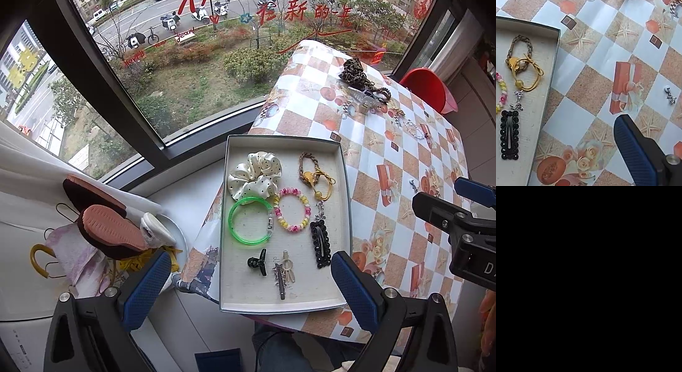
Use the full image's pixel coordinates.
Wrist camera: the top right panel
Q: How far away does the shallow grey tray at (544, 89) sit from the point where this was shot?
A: I'd say 33.2 centimetres.
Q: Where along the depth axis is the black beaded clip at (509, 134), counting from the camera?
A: I'd estimate 30.4 centimetres.
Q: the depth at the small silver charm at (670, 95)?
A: It's roughly 38.0 centimetres from the lens.
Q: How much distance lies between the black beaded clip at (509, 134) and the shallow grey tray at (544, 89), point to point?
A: I get 9.4 centimetres.
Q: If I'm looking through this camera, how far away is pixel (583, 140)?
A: It's about 33.9 centimetres away.
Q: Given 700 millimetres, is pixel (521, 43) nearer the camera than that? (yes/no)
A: yes
